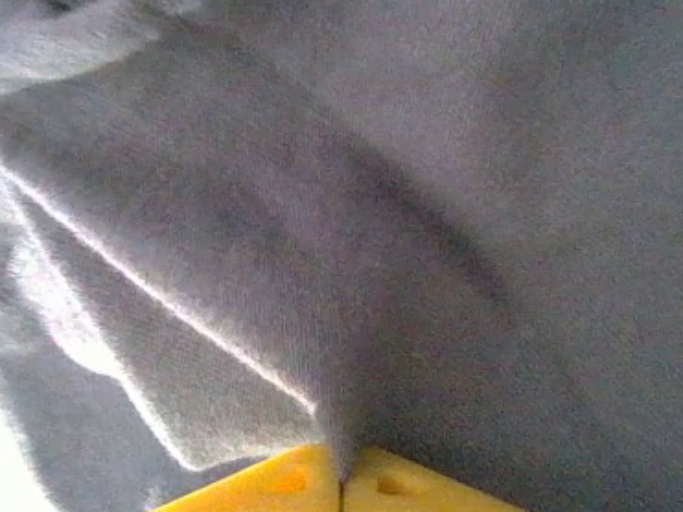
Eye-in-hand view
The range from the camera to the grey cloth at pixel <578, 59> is 0.089 m.
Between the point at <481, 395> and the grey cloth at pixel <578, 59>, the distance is 0.046 m.
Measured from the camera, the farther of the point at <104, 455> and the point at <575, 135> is the point at <104, 455>.
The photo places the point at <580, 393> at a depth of 0.097 m.
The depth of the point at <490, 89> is 0.092 m.
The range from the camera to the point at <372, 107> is 0.100 m.
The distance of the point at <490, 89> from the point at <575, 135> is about 0.012 m.
